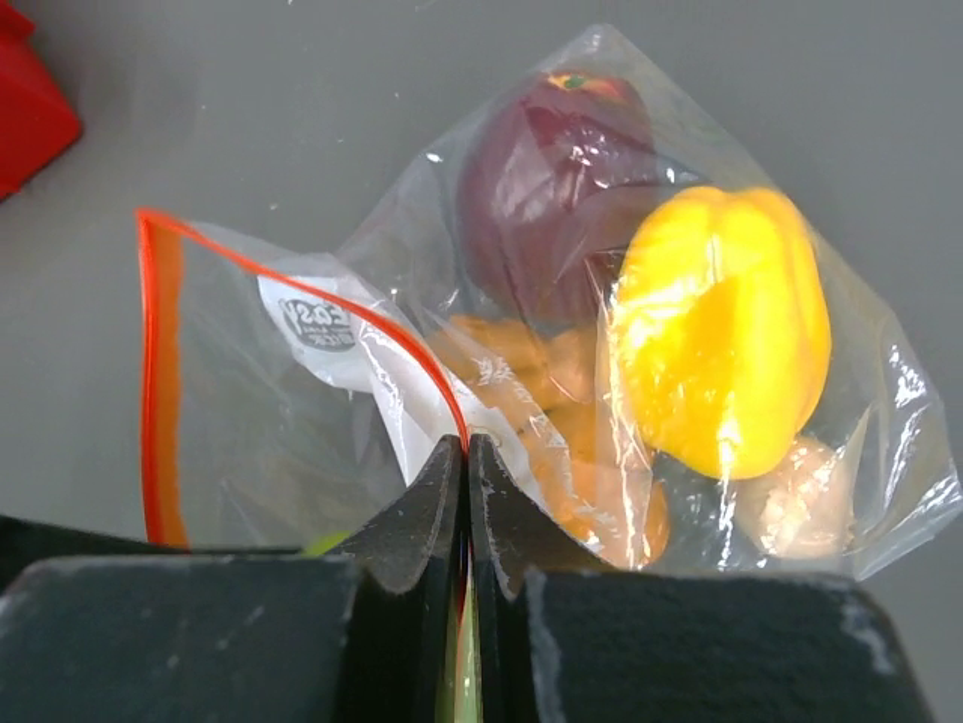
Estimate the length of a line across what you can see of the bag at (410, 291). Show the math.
Actual span ≈ 34.3 cm
Opposite edges: (144, 284), (886, 306)
Apparent span = √((886 - 144)² + (306 - 284)²) = 742 px
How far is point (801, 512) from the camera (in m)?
0.234
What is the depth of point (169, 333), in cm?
29.6
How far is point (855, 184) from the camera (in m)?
0.248
